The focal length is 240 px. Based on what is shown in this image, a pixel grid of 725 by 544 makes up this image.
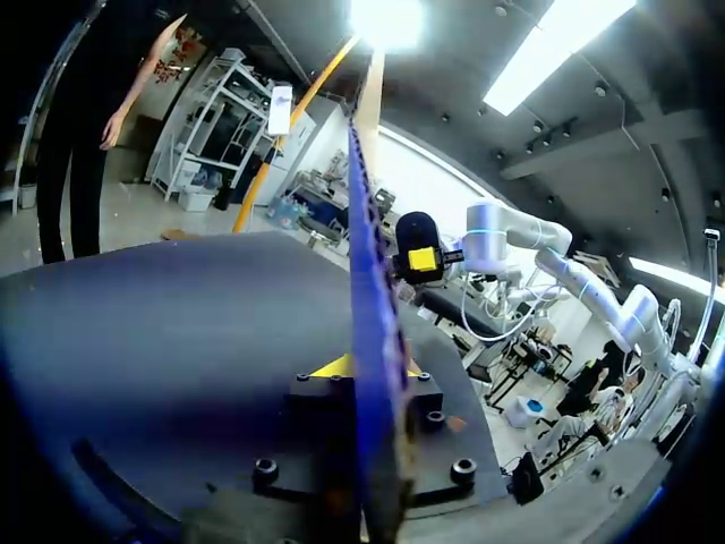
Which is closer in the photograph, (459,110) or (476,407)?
(476,407)

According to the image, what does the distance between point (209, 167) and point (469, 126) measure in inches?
167.09

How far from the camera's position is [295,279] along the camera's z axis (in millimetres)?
499

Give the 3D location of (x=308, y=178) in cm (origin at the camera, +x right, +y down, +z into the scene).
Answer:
(-109.3, -171.5, 438.0)

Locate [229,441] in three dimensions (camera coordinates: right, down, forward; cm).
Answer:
(-11.2, 14.6, 13.5)

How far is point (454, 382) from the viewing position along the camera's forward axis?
45.3 centimetres

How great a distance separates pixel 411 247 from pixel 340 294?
0.256m

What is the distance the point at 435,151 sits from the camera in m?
4.296

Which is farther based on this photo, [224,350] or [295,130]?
[295,130]

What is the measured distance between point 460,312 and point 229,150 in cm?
336.4

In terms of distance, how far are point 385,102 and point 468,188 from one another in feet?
8.333

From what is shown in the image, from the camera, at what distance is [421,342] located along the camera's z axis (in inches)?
22.22

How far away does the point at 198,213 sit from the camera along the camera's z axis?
2.277 m

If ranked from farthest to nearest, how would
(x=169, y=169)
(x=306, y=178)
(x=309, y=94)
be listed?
(x=306, y=178) → (x=169, y=169) → (x=309, y=94)

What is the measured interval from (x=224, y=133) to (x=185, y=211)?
3.626 ft

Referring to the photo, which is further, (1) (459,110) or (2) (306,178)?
(2) (306,178)

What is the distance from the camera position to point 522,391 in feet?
9.195

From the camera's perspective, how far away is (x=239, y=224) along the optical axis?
0.980 meters

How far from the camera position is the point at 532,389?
123.62 inches

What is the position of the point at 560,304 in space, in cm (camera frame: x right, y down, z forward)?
(491.7, 96.1, 448.1)

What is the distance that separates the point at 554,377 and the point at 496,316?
5.264 meters

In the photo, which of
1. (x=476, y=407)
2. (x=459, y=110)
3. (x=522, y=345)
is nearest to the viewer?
(x=476, y=407)

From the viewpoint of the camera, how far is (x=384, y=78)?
3248mm
